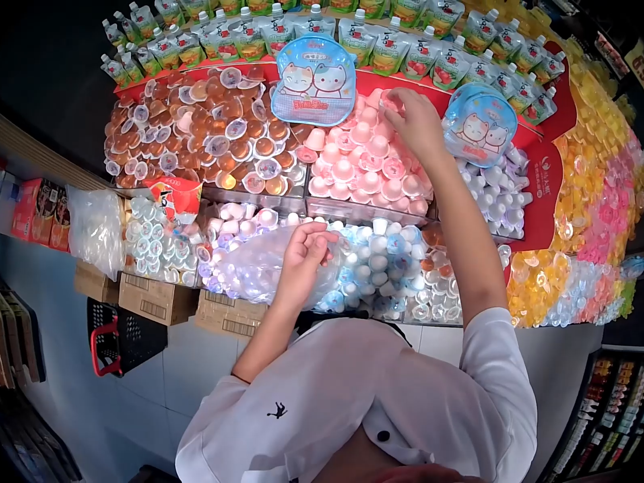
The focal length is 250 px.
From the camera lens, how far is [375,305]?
65.1 cm

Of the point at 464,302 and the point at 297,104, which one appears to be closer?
the point at 464,302

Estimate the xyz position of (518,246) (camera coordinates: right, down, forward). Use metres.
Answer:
(0.559, 0.016, 0.544)

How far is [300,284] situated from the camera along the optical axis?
1.182 feet

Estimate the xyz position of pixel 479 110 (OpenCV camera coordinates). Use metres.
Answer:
(0.306, -0.252, 0.359)

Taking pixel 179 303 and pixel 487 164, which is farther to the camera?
pixel 179 303

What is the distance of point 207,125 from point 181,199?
0.562 feet

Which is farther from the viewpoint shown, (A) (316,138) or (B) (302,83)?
(A) (316,138)

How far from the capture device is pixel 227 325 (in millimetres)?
1014

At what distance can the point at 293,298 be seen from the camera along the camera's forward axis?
36.5cm

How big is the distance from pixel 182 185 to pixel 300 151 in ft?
0.89

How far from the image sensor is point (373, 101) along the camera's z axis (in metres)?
0.46

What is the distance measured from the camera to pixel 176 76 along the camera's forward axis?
406 millimetres

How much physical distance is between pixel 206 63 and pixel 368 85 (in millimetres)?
377

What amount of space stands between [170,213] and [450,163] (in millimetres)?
586

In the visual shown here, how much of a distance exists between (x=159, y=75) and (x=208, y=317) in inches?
38.25

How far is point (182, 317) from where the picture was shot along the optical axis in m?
0.96

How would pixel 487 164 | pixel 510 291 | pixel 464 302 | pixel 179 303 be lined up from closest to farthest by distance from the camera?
pixel 464 302, pixel 487 164, pixel 510 291, pixel 179 303

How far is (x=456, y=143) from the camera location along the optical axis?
429mm

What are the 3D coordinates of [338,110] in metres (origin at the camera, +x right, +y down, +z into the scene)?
(0.032, -0.249, 0.427)

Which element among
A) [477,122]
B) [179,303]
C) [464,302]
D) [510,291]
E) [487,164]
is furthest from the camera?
[179,303]

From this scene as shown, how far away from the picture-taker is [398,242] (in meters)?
0.57

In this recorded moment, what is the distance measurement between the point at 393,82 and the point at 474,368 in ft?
1.75
